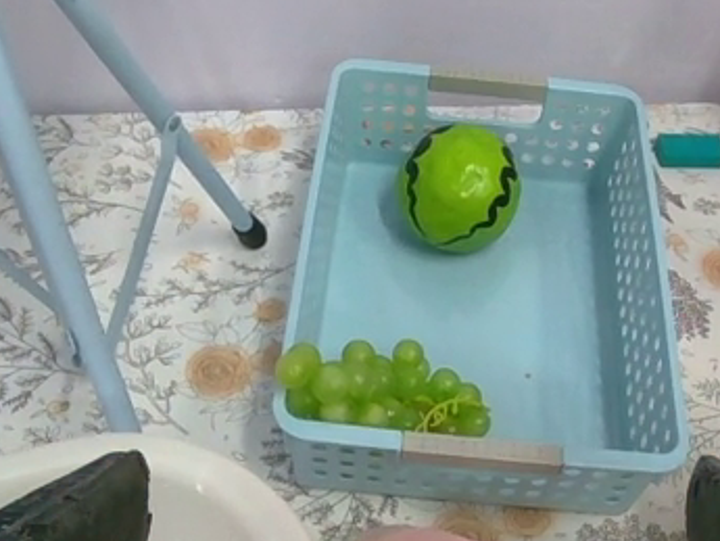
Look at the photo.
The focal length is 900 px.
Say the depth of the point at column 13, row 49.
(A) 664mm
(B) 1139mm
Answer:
A
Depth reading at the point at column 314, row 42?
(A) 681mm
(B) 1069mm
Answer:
A
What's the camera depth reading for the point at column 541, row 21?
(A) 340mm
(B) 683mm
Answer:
B
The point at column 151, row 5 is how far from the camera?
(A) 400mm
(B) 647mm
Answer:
B
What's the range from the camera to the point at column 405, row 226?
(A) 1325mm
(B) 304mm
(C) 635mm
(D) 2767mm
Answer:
C
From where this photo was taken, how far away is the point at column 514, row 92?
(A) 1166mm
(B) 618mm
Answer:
B
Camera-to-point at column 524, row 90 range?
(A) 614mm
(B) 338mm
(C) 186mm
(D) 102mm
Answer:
A
